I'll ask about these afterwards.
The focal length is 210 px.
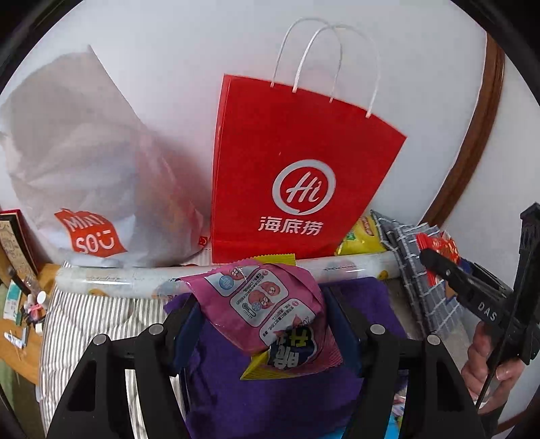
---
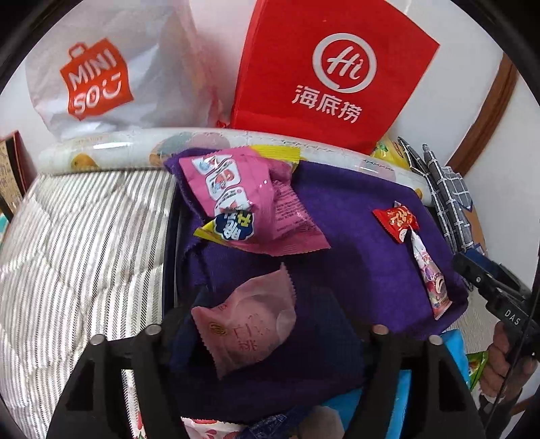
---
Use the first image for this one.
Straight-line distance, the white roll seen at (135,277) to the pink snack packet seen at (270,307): 0.220 meters.
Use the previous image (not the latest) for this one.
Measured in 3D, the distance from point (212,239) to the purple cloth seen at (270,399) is 0.235 meters.
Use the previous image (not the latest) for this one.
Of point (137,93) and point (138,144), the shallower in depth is point (138,144).
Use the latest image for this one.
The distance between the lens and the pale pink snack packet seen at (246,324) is 0.102 meters.
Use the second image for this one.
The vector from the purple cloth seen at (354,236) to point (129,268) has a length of 0.217 meters.
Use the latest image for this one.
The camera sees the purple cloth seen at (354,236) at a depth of 0.210 meters.
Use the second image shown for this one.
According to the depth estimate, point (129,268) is 0.135 meters from the camera.
